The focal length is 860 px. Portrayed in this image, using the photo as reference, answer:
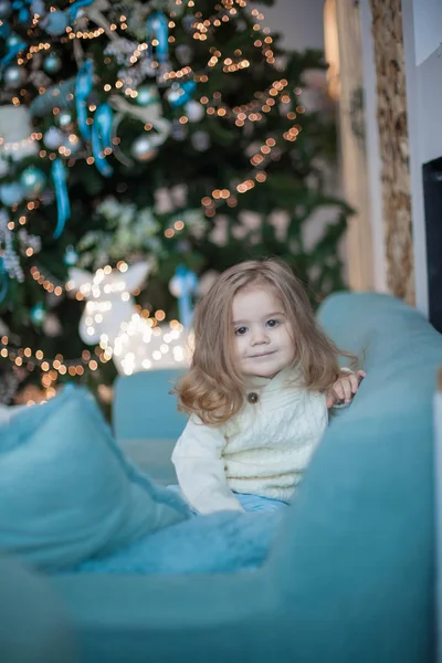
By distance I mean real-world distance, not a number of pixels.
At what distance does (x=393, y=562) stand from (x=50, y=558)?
479 millimetres

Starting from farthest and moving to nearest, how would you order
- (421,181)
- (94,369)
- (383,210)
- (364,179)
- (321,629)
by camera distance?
1. (364,179)
2. (94,369)
3. (383,210)
4. (421,181)
5. (321,629)

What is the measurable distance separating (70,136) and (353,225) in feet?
6.53

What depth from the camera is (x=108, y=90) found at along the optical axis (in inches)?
135

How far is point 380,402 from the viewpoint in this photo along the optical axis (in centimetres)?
124

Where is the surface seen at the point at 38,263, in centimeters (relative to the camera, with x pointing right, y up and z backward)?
(-80, 30, -375)

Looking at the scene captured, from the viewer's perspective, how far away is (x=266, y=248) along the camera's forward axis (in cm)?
376

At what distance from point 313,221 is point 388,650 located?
6.25 meters

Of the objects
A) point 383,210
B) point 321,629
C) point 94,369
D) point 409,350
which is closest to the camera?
point 321,629

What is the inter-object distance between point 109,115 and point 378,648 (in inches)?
101

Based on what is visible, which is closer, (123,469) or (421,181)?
(123,469)

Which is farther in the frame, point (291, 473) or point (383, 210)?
point (383, 210)

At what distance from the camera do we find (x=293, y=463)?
1.85 m

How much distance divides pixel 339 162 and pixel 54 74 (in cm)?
349

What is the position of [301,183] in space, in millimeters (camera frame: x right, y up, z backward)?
(357, 657, -3818)

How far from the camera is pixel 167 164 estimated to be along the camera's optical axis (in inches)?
151

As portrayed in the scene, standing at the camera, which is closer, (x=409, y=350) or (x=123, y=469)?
(x=123, y=469)

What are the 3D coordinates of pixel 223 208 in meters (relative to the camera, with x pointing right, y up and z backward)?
(0.01, 0.55, -3.85)

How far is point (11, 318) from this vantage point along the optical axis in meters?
3.94

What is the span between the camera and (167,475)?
2377mm

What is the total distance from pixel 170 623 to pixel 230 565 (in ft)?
0.61

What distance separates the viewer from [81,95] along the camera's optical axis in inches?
131

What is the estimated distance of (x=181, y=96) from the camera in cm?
344
